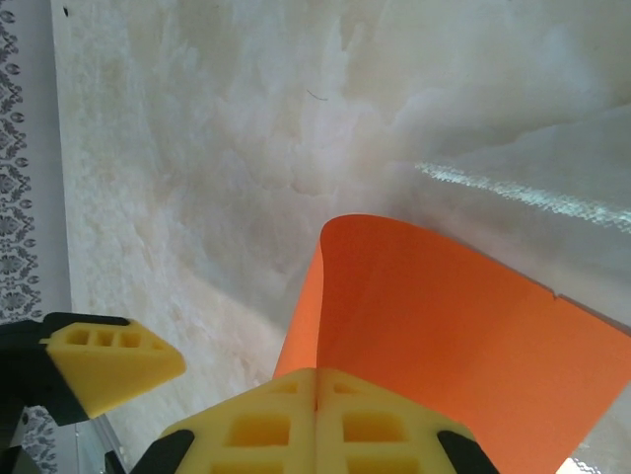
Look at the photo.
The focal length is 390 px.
Tell me the distance from the viewpoint to the surface at x=586, y=203. Reply in plain English.
Answer: It's 10.3 centimetres away.
Give me the range from the camera to the surface at x=227, y=229. Reply in plain English.
Answer: It's 23.3 centimetres away.
Would you say the surface at x=123, y=415 is behind the surface at x=106, y=184, depth-wise, from the camera's view? Yes or no?
Answer: yes
